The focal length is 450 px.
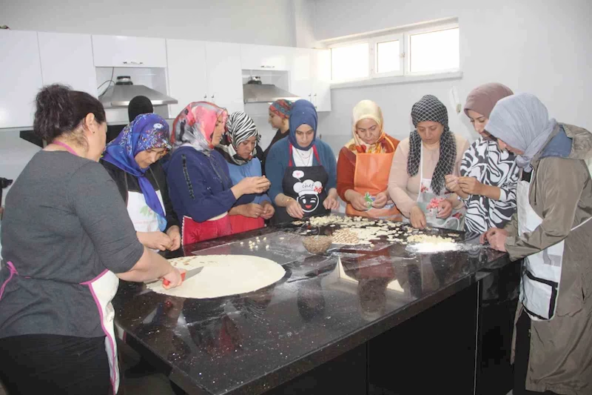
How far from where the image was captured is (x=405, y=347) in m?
1.92

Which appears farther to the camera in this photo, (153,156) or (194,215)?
(194,215)

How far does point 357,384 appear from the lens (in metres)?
1.61

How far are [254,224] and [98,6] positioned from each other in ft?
9.07

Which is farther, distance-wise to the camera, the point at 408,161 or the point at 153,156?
the point at 408,161

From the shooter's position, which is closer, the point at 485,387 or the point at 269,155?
the point at 485,387

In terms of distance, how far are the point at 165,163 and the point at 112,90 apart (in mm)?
1887

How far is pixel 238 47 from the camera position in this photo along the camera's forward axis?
4.46 metres

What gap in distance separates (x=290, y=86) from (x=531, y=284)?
143 inches

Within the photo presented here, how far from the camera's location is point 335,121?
5355 mm

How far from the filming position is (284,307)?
51.5 inches

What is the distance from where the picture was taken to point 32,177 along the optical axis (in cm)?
111

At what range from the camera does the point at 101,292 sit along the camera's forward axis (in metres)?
1.22

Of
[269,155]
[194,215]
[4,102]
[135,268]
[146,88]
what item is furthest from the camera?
[146,88]

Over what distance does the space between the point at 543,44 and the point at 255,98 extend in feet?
8.22

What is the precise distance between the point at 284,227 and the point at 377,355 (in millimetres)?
759

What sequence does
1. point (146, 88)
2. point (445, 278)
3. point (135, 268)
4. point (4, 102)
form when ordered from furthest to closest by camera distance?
point (146, 88) > point (4, 102) > point (445, 278) > point (135, 268)

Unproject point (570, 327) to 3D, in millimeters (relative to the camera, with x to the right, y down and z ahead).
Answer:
(1025, 487, 1700)

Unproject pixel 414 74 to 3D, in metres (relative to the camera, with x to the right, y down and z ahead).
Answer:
(1.18, -1.23, 4.54)

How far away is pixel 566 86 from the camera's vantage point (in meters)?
3.47

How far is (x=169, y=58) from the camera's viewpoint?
403 centimetres

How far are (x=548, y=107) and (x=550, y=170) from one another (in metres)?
2.34

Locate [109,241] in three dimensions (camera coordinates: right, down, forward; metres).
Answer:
(-0.46, 0.11, 1.12)
